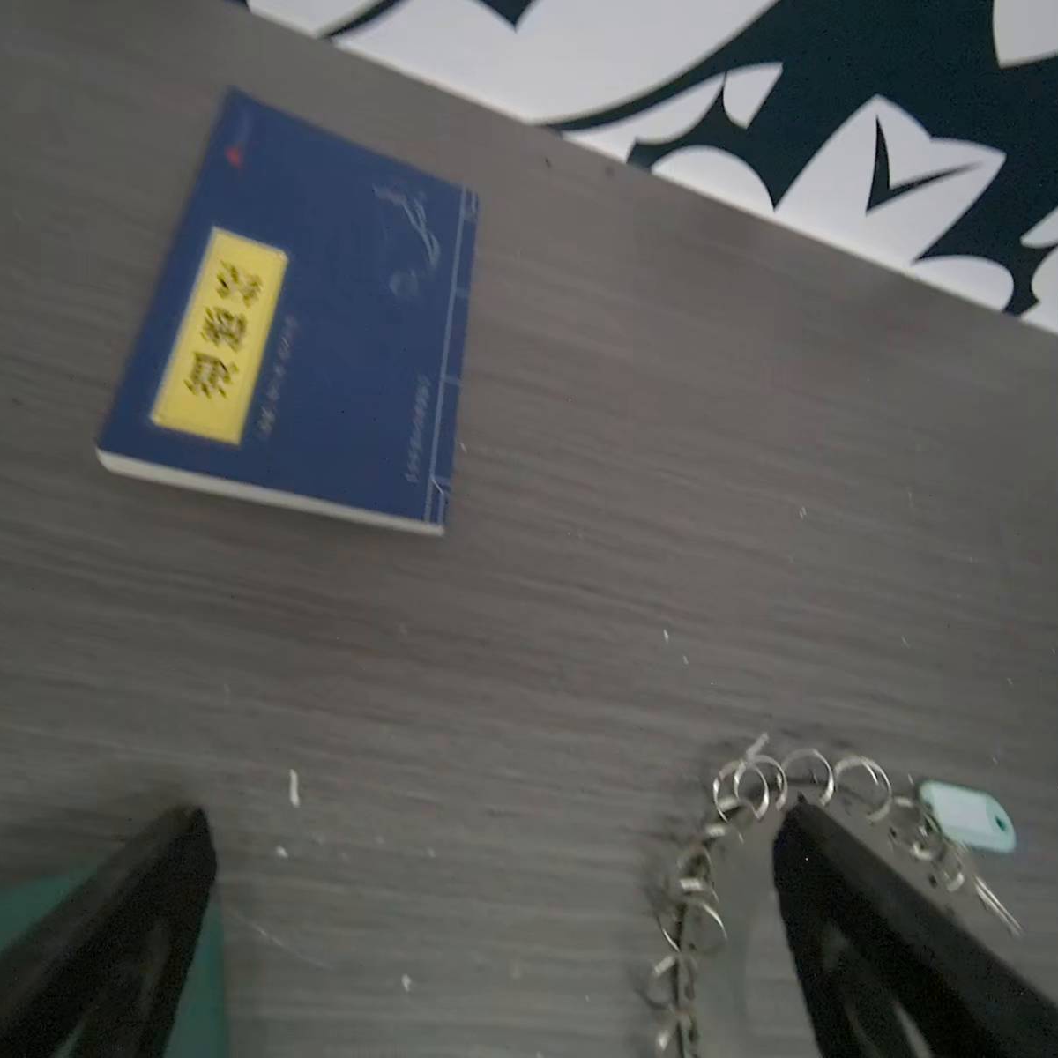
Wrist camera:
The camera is 23.1 cm above the work surface.
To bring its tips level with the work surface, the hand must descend 12.8 cm.
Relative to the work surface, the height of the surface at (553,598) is 0.0 cm.
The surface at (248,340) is 1.6 cm above the work surface.
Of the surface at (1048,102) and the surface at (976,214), the surface at (976,214) is lower.
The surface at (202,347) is 1.7 cm above the work surface.
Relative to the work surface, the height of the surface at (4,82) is 0.0 cm.
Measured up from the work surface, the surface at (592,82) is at 1.5 cm.
